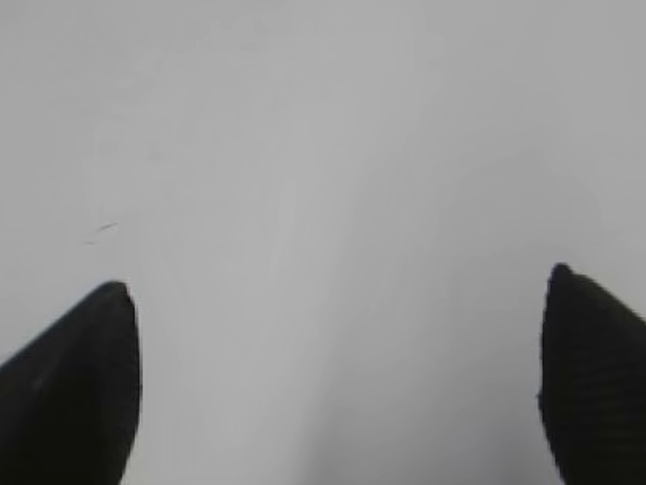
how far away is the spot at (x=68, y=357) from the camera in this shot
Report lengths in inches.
3.8 inches
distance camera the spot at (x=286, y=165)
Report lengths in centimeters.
40.5 centimeters
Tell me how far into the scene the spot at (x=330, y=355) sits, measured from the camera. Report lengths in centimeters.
35.4 centimeters
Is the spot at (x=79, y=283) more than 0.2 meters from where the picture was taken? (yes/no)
yes
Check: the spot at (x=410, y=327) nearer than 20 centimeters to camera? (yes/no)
no
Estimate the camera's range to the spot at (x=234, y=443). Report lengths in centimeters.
33.8 centimeters
